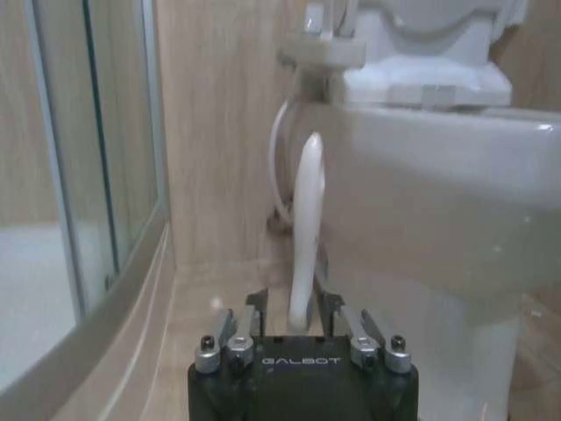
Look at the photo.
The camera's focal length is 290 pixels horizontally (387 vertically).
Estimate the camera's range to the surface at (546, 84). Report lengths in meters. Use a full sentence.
The distance from the camera to the surface at (546, 84) is 0.815 m.
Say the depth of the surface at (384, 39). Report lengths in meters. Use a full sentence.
The depth of the surface at (384, 39) is 0.573 m.
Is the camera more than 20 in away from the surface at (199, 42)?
Yep
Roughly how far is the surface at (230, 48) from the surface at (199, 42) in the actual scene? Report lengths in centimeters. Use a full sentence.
In the real scene, the surface at (230, 48) and the surface at (199, 42) are separated by 8.7 cm, point to point.
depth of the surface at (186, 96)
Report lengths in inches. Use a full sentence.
The surface at (186, 96) appears at a camera distance of 31.8 in.
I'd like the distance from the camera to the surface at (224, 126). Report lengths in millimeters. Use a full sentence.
From the viewpoint of this photo, the surface at (224, 126) is 839 mm away.
